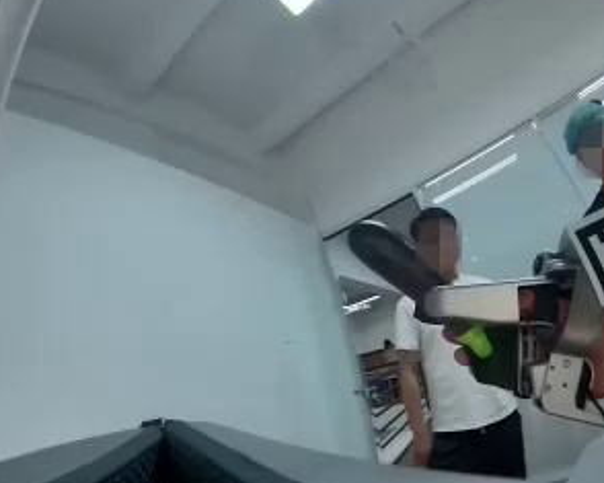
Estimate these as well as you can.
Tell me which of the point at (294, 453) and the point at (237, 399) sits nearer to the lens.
The point at (294, 453).
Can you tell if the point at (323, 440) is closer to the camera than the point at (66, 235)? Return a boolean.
False
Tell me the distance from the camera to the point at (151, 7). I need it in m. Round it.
1.6m.
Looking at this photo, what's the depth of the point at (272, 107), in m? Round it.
2.9m.
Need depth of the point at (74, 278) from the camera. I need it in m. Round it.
1.0m.
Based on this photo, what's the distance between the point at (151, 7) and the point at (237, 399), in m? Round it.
2.5m.
